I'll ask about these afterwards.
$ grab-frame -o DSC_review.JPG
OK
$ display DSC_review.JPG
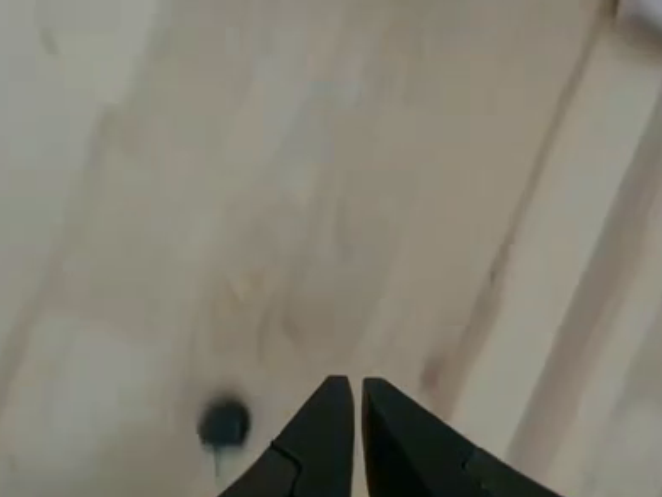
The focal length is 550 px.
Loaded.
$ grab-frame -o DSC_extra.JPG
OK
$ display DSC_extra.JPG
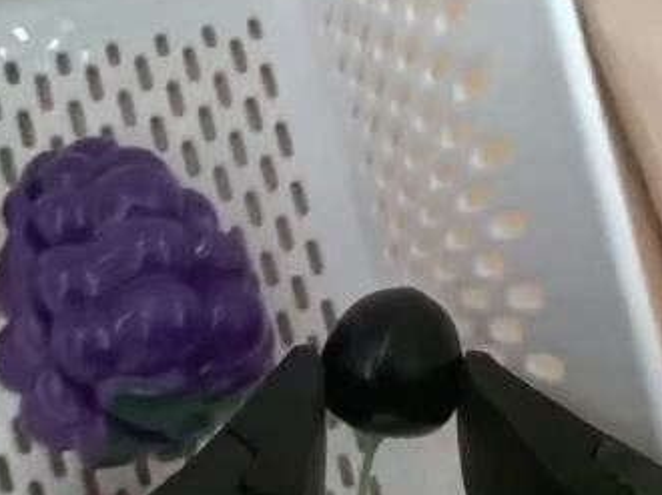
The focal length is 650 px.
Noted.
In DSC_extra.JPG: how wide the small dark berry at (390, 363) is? I'd estimate 0.8 in.
